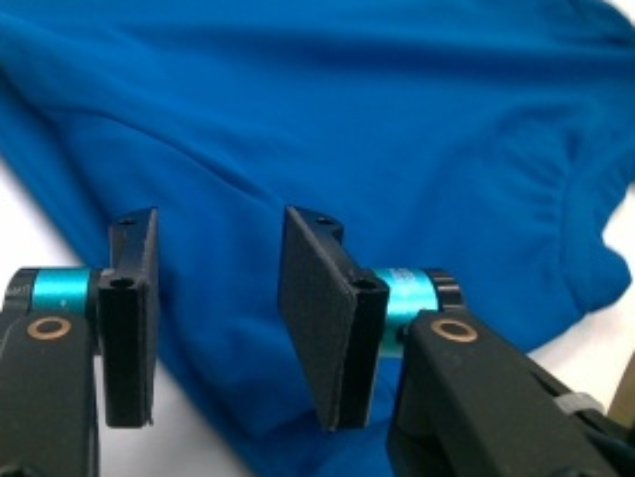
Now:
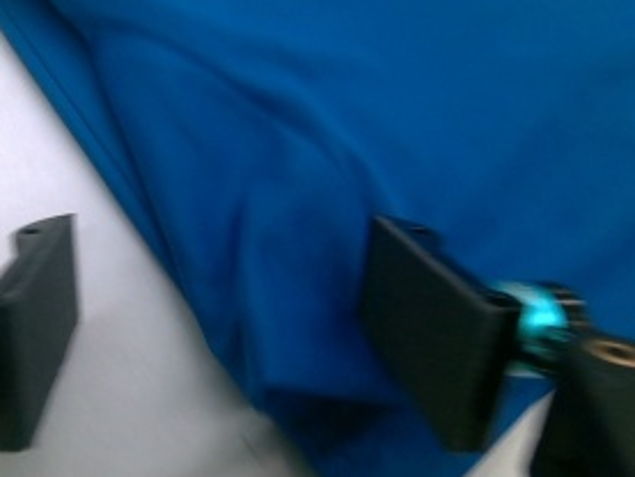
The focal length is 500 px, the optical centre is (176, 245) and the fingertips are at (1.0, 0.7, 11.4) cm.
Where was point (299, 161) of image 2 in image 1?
[249, 218]
